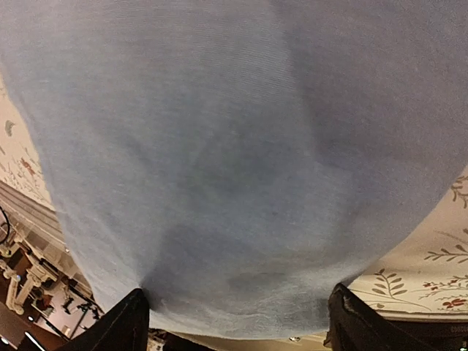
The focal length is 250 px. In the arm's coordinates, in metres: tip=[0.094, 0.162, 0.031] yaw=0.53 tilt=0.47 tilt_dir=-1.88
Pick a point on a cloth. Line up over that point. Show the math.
Cloth: at (239, 151)
Going straight down, the gripper lands at: (238, 301)
Error right in the picture ≈ -0.006 m
Error up in the picture ≈ 0.060 m
Picture right, in the arm's axes = (cos(yaw), sin(yaw)) = (cos(0.53), sin(0.53)) = (0.863, 0.506)
Picture up, in the arm's axes = (-sin(yaw), cos(yaw)) = (-0.506, 0.863)
Move = error right × picture right + error up × picture up = -0.006 × (0.863, 0.506) + 0.060 × (-0.506, 0.863) = (-0.036, 0.049) m
Target = tip + move = (0.094, 0.162) + (-0.036, 0.049) = (0.058, 0.211) m
Length of the move = √((-0.036)² + 0.049²) = 0.061 m
Lined up before the move (within 0.02 m)? 0.061 ≥ 0.02, so no
